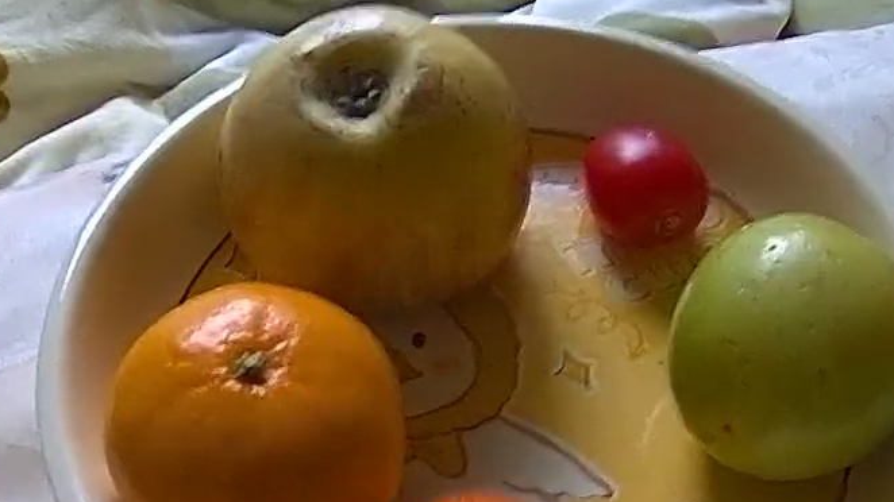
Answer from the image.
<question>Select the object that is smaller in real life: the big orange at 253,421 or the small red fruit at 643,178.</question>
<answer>small red fruit</answer>
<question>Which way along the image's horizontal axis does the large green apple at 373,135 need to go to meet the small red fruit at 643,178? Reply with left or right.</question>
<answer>right</answer>
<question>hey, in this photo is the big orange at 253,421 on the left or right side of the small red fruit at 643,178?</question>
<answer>left</answer>
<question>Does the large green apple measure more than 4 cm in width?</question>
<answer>yes</answer>
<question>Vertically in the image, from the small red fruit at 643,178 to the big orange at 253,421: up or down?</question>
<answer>down</answer>
